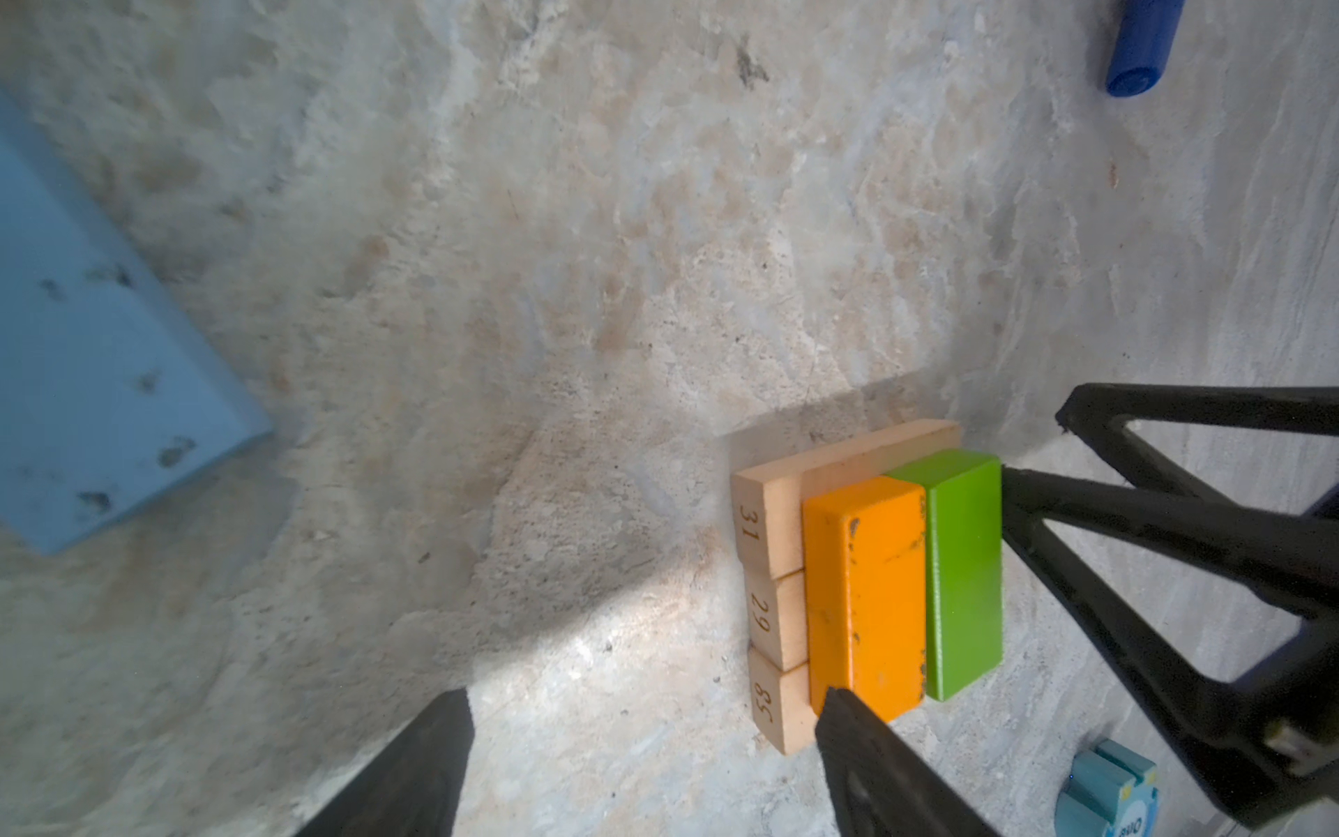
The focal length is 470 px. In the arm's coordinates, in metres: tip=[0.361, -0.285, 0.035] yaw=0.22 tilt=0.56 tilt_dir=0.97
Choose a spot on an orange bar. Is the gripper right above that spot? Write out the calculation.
Orange bar: at (865, 593)
Spot straight below the gripper: (598, 653)
Error right in the picture ≈ 0.058 m
Error up in the picture ≈ 0.016 m
Picture right, in the arm's axes = (cos(yaw), sin(yaw)) = (cos(0.22), sin(0.22)) = (0.976, 0.218)
Picture up, in the arm's axes = (-sin(yaw), cos(yaw)) = (-0.218, 0.976)
Move = error right · picture right + error up · picture up = 0.058 · (0.976, 0.218) + 0.016 · (-0.218, 0.976) = (0.053, 0.028) m
New position = tip + move = (0.361, -0.285) + (0.053, 0.028) = (0.414, -0.257) m
Length of the move = √(0.053² + 0.028²) = 0.060 m
Lined up (within 0.02 m)? 0.060 ≥ 0.02, so no
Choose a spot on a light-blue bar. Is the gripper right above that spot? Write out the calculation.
Light-blue bar: at (109, 363)
Spot straight below the gripper: (598, 653)
Error right in the picture ≈ -0.077 m
Error up in the picture ≈ 0.064 m
Picture right, in the arm's axes = (cos(yaw), sin(yaw)) = (cos(0.22), sin(0.22)) = (0.976, 0.218)
Picture up, in the arm's axes = (-sin(yaw), cos(yaw)) = (-0.218, 0.976)
Move = error right · picture right + error up · picture up = -0.077 · (0.976, 0.218) + 0.064 · (-0.218, 0.976) = (-0.089, 0.046) m
New position = tip + move = (0.361, -0.285) + (-0.089, 0.046) = (0.272, -0.239) m
Length of the move = √((-0.089)² + 0.046²) = 0.100 m
Lined up (within 0.02 m)? 0.100 ≥ 0.02, so no
